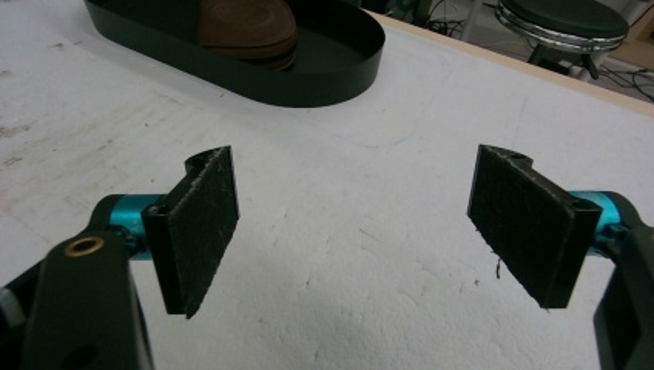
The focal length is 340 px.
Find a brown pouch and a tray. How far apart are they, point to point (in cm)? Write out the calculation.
Brown pouch: at (246, 26), depth ≈ 27.0 cm
Tray: at (255, 82), depth ≈ 24.7 cm
Offset across the image ≈ 5.3 cm
Depth offset = 27.0 − 24.7 = 2.3 cm
Distance = √(offset across the image² + depth offset²) = √(5.3² + 2.3²) = 5.8 cm
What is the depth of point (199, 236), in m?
0.081
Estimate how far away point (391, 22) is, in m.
0.392
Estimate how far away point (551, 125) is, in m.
0.272
